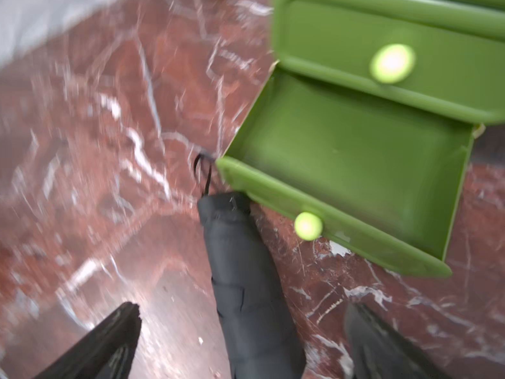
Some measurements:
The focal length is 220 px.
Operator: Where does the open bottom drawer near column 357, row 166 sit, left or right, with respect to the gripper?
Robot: Right.
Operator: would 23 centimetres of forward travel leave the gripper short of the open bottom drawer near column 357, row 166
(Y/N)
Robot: N.
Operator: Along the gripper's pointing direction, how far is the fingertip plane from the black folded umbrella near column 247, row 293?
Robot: 5.4 centimetres.
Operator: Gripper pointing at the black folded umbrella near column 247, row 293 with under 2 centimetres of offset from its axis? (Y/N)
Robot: N.
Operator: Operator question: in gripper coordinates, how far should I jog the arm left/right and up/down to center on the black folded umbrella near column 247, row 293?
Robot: 0.4 centimetres to the right, 5.7 centimetres down.
